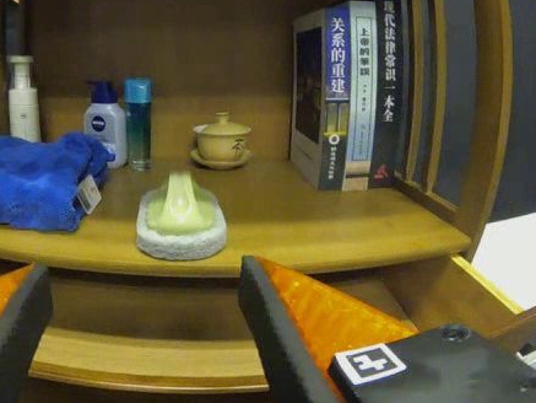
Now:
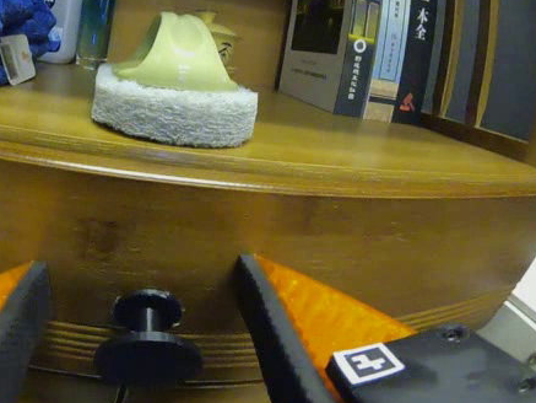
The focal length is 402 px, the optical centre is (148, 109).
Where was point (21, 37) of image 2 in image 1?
[88, 178]
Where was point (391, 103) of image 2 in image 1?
[366, 176]
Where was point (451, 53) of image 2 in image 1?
[414, 122]
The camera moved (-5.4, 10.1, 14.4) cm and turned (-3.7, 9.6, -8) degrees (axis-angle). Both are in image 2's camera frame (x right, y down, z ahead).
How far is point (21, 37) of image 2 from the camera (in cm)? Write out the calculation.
Match in image 1: (88, 178)
Lens distortion: too large to triangulate
Estimated depth ≈ 27.5 cm
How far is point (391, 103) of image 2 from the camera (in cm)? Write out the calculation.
Match in image 1: (366, 176)
Lens distortion: too large to triangulate
Estimated depth ≈ 33.3 cm
